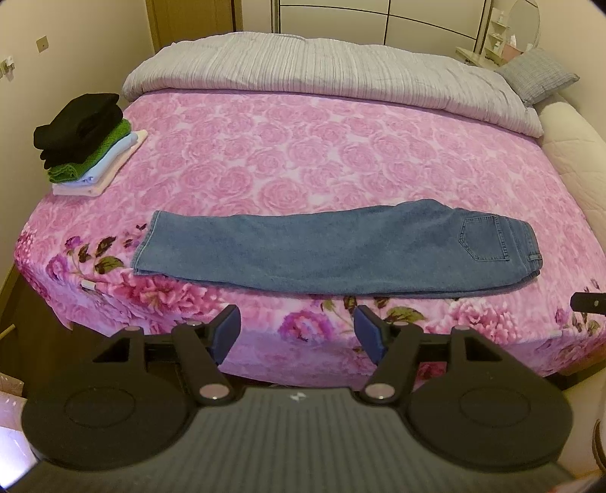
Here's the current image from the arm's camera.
Which one is less deep in the scene, the pink floral blanket at (303, 151) or the point at (327, 34)?
the pink floral blanket at (303, 151)
How much depth separates the point at (447, 193) from the point at (241, 15) (centimeters)?
about 98.1 centimetres
The point at (59, 242) is how far from the camera (centimeters)?
about 54.1 centimetres
What's the depth of the point at (412, 46) in this frame (centimeters)?
about 170.2 centimetres
